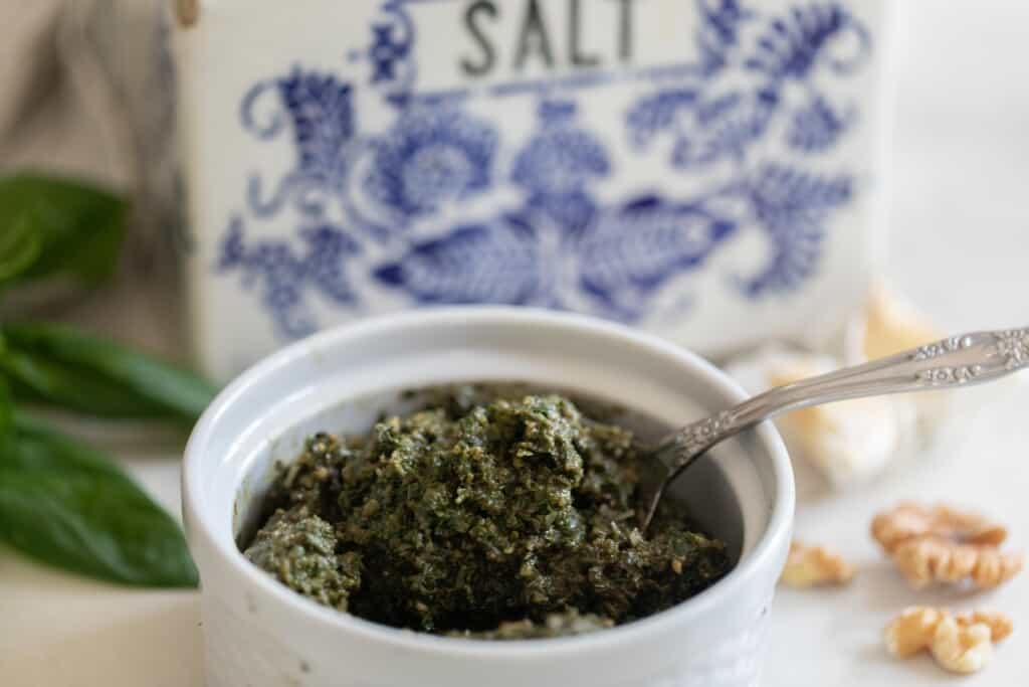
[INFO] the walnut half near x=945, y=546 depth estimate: 36 cm
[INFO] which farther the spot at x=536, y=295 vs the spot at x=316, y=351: the spot at x=536, y=295
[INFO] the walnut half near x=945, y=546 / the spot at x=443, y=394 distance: 9 cm
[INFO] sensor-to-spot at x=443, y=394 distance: 35 cm
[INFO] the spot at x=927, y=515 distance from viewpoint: 37 cm
